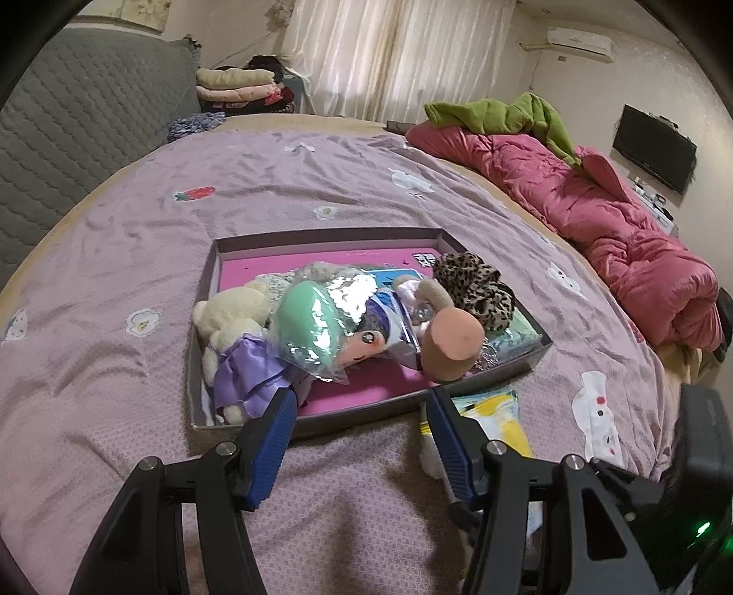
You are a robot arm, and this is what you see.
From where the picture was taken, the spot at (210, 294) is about 234 millimetres away.
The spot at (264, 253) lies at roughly 304 millimetres from the camera.
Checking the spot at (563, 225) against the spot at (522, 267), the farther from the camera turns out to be the spot at (563, 225).
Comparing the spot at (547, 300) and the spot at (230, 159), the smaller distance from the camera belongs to the spot at (547, 300).
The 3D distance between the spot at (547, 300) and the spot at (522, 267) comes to 68 millimetres.
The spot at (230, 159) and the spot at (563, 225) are 882 millimetres apart.
